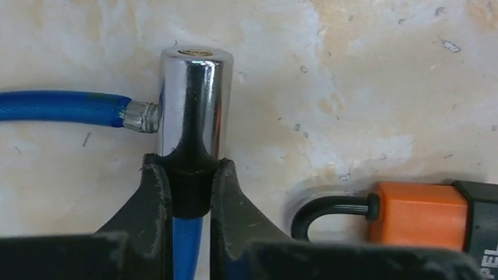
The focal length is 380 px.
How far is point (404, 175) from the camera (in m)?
0.14
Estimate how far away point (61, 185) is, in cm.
16.7
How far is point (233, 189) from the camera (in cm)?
11.1
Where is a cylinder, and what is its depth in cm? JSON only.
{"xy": [195, 67], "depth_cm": 11.8}
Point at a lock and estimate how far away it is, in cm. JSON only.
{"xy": [464, 216], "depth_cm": 12.5}
